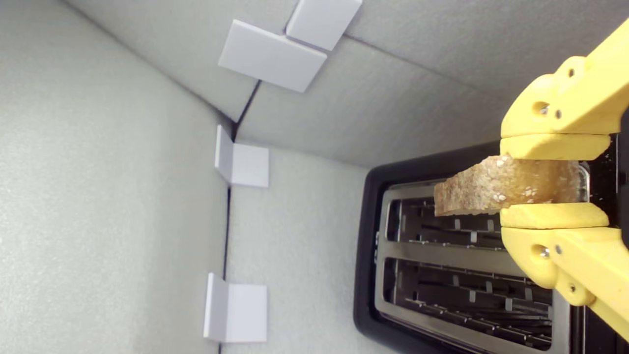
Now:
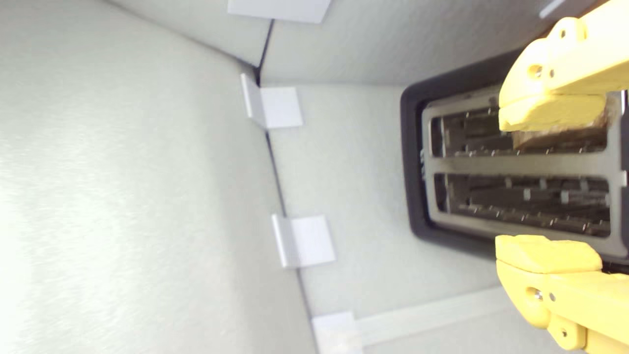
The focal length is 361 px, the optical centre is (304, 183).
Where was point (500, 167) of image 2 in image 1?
[450, 259]
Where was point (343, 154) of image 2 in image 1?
[302, 223]
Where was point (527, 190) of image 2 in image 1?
[472, 291]
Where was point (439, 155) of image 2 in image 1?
[393, 239]
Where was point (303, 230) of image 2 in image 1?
[240, 298]
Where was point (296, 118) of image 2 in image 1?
[263, 179]
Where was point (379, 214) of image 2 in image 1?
[327, 292]
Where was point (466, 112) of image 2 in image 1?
[424, 199]
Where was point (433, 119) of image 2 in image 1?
[393, 201]
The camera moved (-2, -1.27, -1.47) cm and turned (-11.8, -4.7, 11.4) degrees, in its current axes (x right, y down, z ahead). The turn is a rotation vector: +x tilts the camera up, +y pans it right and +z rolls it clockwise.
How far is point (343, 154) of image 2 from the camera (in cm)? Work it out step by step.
Match in image 1: (302, 223)
Lens distortion: small
Without the rotation = (302, 223) rotated by (11.8, 4.7, -11.4) degrees = (332, 145)
Shift in x = 332 − 343 = -11 px
Pixels from centre = 332 − 304 = 28 px
Depth = (focal length × move right − pixels from centre × move ahead) ÷ shift = (361 × (-2) − 28 × (-1.47)) ÷ (-11) = (-722 − (-41.16)) ÷ (-11) = -680.84 ÷ (-11) = 61.9 cm
